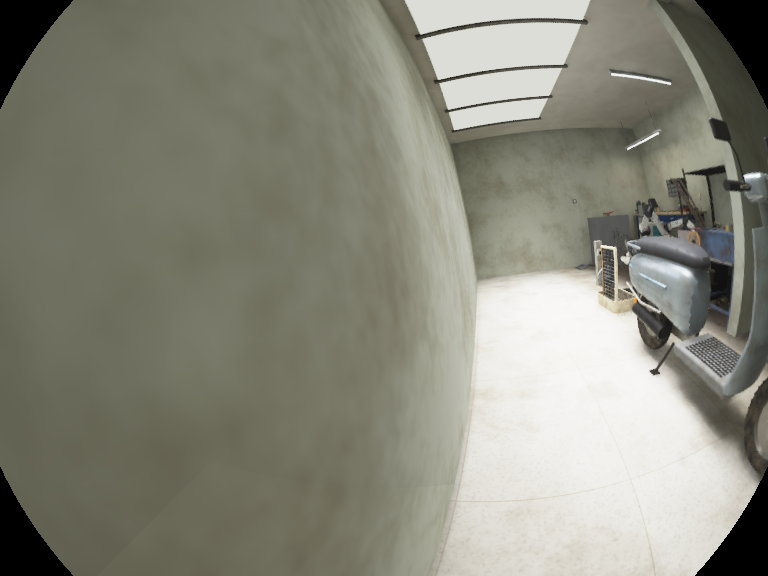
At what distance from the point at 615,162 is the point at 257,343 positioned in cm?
602.6

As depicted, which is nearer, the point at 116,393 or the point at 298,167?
the point at 116,393

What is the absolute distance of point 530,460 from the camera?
2.558ft

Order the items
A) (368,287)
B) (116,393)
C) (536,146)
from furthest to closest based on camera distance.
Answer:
(536,146)
(368,287)
(116,393)

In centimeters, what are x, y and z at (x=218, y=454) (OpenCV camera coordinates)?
(-9.6, 9.6, 10.4)

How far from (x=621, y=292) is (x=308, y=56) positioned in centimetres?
317.9

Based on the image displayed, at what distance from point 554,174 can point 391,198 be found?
4.952 metres

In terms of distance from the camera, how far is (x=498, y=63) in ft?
5.631

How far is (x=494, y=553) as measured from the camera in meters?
0.433

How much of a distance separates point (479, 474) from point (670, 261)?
1.504m

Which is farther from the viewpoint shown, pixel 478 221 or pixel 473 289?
pixel 478 221

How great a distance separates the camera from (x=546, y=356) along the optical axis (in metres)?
1.534

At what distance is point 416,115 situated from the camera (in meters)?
0.943

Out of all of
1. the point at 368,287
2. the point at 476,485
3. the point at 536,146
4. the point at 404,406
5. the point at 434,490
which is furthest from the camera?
the point at 536,146

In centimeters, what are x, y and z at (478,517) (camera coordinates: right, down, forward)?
(33.6, 81.5, 60.1)

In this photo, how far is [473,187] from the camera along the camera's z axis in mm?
4344

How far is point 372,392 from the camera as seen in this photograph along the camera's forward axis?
0.949 feet

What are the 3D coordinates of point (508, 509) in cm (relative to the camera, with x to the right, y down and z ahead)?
(44.6, 79.4, 59.1)

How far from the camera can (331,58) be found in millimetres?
279

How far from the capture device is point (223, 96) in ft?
0.407

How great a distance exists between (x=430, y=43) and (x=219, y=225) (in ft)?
8.256

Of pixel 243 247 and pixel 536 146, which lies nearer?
pixel 243 247

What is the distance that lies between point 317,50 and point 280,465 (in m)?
0.478
